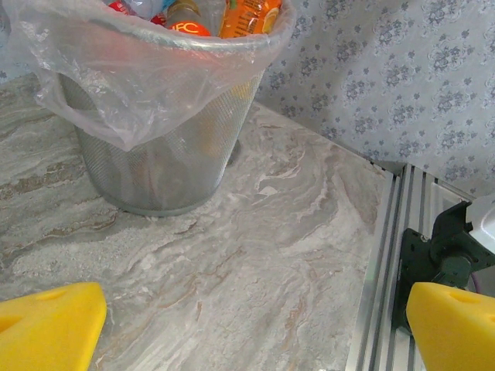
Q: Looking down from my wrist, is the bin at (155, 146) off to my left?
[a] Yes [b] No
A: [a]
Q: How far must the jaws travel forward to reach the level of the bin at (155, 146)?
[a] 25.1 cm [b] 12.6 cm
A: [a]
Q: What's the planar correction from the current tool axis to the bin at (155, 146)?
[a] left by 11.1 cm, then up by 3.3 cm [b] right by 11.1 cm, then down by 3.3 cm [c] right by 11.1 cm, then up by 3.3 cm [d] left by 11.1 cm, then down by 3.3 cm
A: [d]
